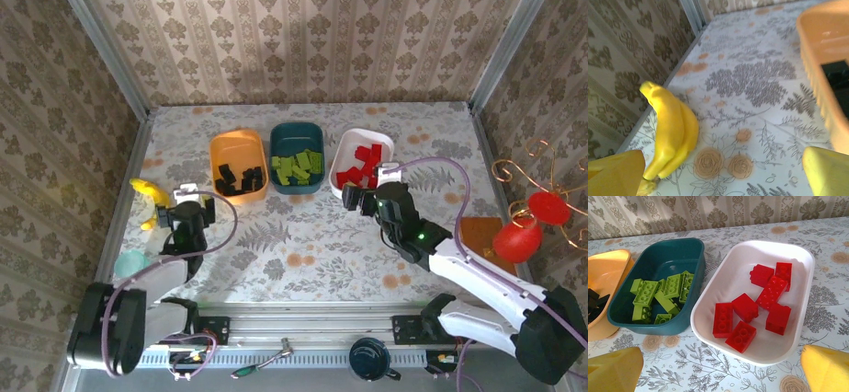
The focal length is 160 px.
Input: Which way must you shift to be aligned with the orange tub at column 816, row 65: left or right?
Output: right
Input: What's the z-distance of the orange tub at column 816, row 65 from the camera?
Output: 0.16m
